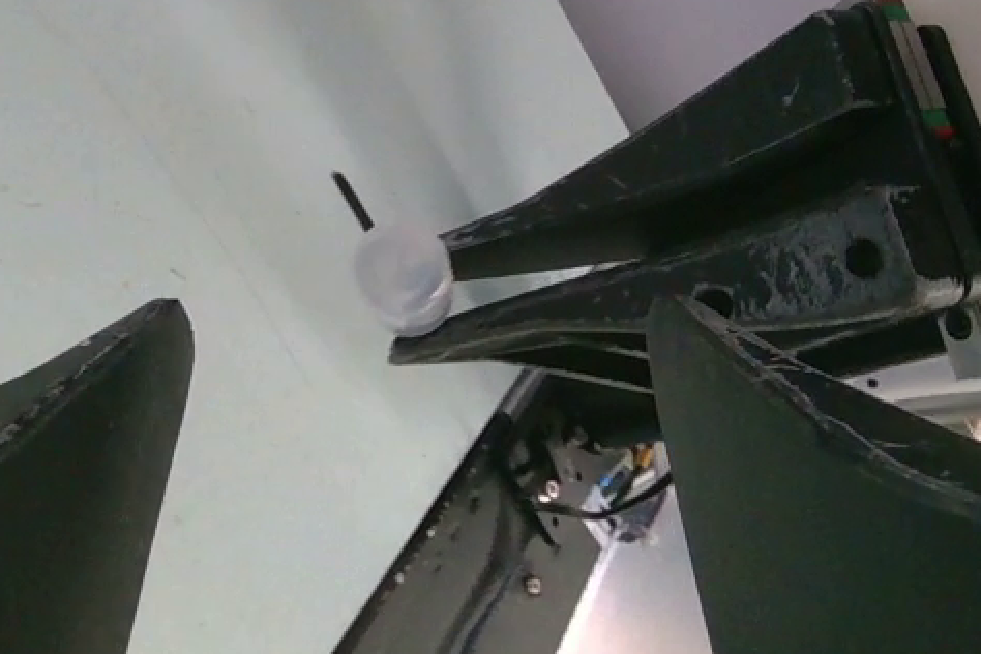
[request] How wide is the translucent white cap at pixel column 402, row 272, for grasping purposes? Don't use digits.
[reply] twenty-two millimetres
